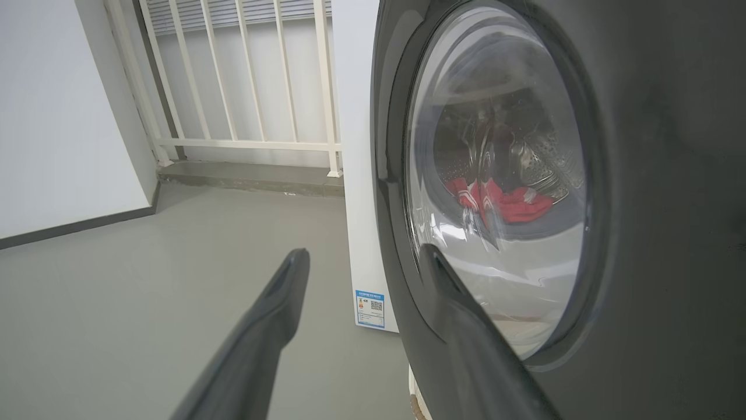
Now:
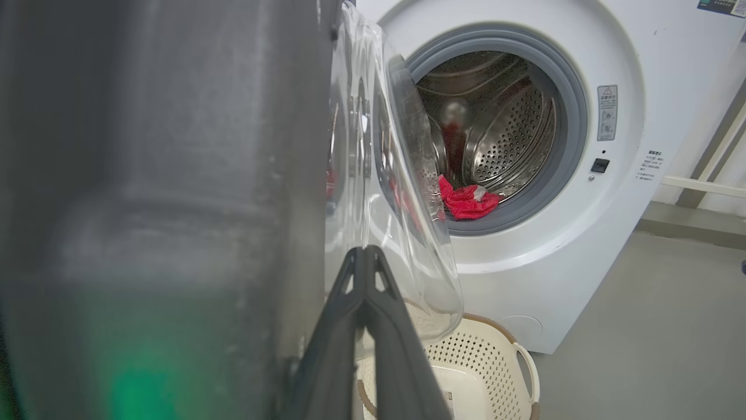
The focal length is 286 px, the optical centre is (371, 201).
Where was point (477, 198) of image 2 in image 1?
[527, 201]
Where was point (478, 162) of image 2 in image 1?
[525, 165]
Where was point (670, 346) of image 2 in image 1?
out of view
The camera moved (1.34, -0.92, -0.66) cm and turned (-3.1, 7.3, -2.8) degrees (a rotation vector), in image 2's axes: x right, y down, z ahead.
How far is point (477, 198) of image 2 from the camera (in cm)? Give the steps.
Match in image 1: (527, 201)
Lens distortion: small
With the camera's turn undone = (527, 201) rotated by (3.1, -7.3, 2.8) degrees = (483, 192)
Shift in x = 483 - 477 = 6 px, too small to triangulate
Depth by eye ≈ 59.1 cm
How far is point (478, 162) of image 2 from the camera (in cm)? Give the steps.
Match in image 1: (525, 165)
Lens distortion: small
With the camera's turn undone = (525, 165) rotated by (3.1, -7.3, 2.8) degrees = (484, 158)
Shift in x = 484 - 478 = 6 px, too small to triangulate
Depth by eye ≈ 78.9 cm
